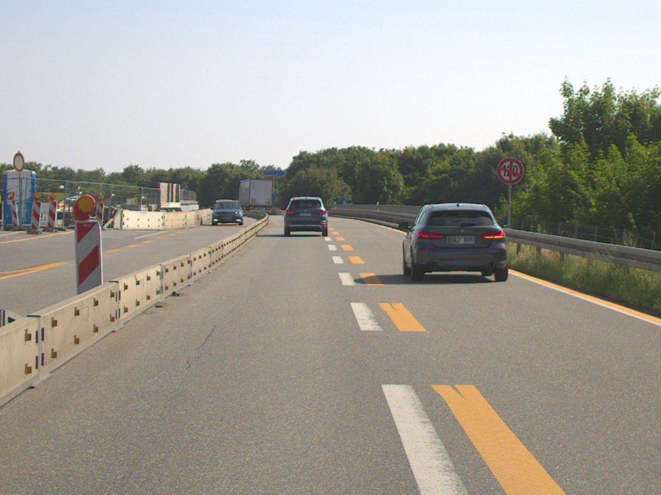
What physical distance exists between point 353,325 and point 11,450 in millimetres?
11090

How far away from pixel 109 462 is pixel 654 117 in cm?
5968

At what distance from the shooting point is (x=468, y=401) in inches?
557

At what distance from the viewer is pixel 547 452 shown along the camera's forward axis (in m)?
11.5

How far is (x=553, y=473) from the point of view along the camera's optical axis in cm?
1052

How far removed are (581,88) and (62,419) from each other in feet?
194

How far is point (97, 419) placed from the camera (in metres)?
12.7

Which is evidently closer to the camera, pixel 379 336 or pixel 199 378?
pixel 199 378

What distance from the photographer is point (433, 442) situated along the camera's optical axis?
38.6ft

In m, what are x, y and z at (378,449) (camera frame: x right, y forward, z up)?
(0.29, 11.48, -1.23)

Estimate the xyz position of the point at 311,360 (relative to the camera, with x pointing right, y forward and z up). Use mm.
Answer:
(-178, 17452, -1040)

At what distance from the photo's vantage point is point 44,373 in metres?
14.3

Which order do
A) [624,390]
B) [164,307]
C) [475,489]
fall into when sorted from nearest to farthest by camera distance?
[475,489] < [624,390] < [164,307]

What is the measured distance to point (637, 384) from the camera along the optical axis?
15514 millimetres

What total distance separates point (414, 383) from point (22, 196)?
57.4 meters

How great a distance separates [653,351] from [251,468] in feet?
29.5

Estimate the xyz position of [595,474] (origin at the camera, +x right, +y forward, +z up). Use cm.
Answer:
(148, 1053, -126)

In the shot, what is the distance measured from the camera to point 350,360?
17.6m

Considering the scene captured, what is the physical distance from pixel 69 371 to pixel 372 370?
2658mm

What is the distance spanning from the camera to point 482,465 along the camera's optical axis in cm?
1085

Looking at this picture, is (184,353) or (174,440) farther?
(184,353)

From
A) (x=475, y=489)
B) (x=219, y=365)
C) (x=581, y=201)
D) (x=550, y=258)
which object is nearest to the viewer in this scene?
(x=475, y=489)

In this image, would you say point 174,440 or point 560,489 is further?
point 174,440
